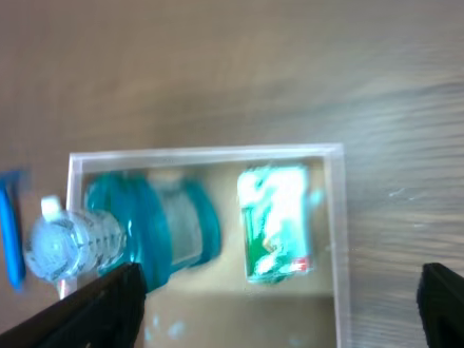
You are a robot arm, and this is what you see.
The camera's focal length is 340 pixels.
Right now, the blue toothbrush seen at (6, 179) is 15.6 inches from the gripper tips.
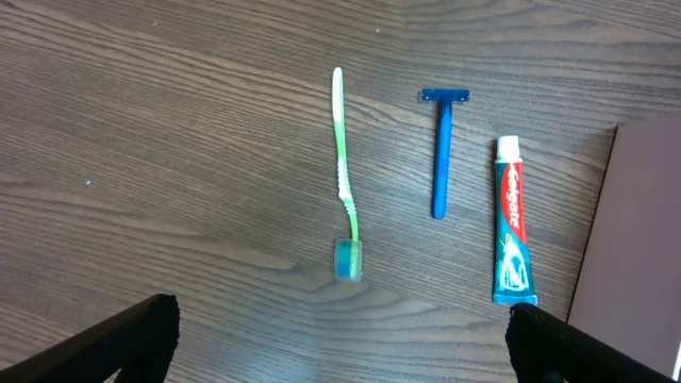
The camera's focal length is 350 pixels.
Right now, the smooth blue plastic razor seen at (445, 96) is 9.9 inches from the gripper tips.
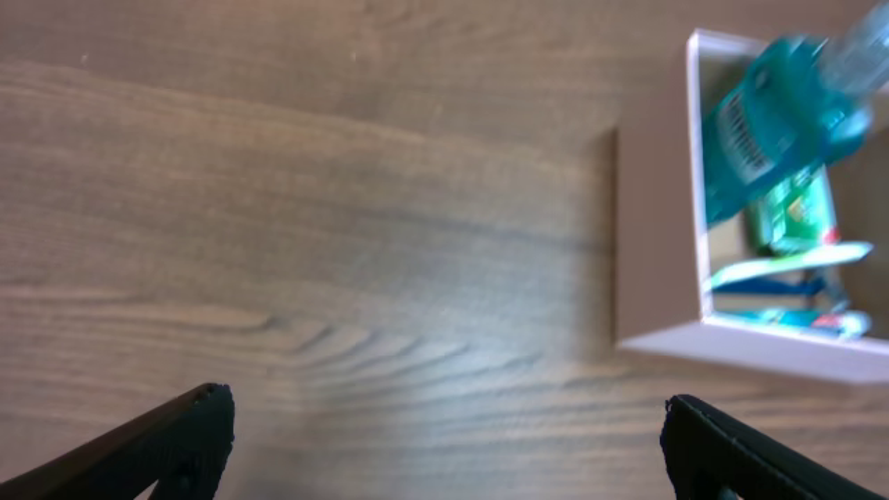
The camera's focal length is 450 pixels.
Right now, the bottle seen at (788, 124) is 10.6 inches from the gripper tips.
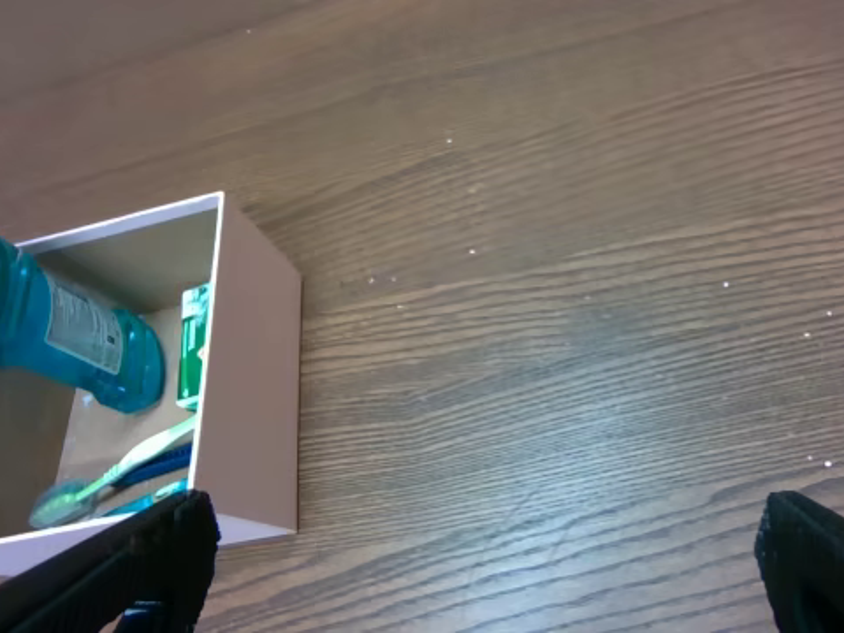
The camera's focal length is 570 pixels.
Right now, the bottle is 13.1 inches from the gripper tips.
